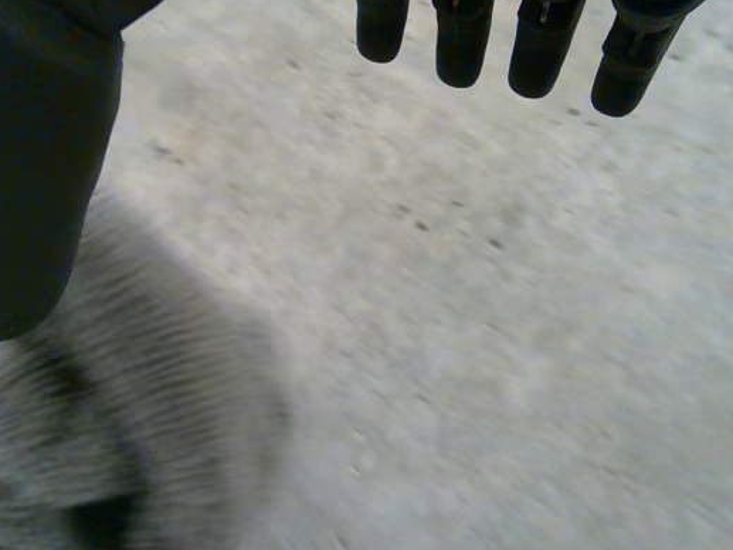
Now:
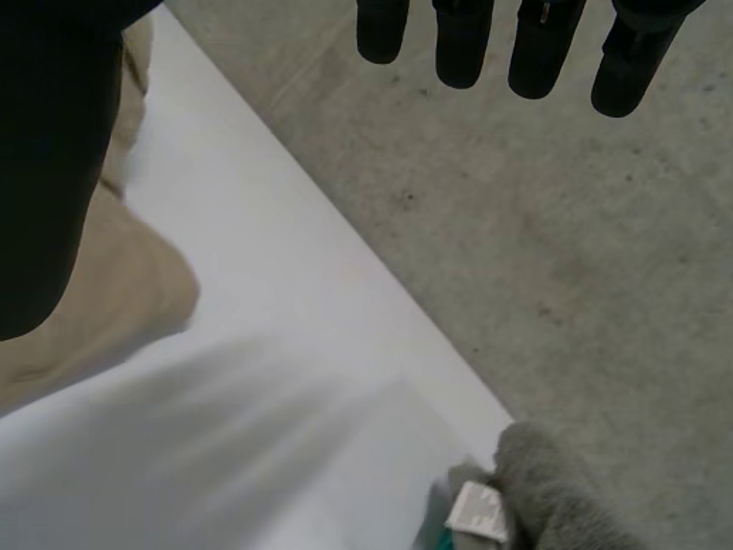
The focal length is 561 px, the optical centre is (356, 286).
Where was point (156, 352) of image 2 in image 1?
out of view
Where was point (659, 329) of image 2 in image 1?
[286, 146]
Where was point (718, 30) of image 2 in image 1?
out of view
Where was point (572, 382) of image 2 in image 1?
[209, 229]
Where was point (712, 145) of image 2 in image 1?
out of view
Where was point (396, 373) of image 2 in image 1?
out of view
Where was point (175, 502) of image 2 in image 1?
out of view
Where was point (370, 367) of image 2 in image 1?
out of view
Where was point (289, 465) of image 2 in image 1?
out of view
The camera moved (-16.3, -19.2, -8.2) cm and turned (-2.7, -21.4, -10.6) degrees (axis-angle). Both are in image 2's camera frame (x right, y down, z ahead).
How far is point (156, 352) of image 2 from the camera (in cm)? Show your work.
In image 1: out of view, so can't triangulate
Estimated depth ~ 28.5 cm
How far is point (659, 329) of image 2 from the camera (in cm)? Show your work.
In image 1: (286, 146)
Lens distortion: small
Corrected for the turn = (286, 146) rotated by (2.7, 21.4, 10.6) degrees = (530, 121)
Shift in y = 121 - 329 = -208 px
Pixels from centre = 121 - 286 = -165 px
Depth = (focal length * move down - pixels from centre * move ahead) / shift = (561 * (-19.2) - (-165) * (-8.2)) / (-208) = (-10771.2 - 1353) / (-208) = -12124.2 / (-208) = 58.3 cm
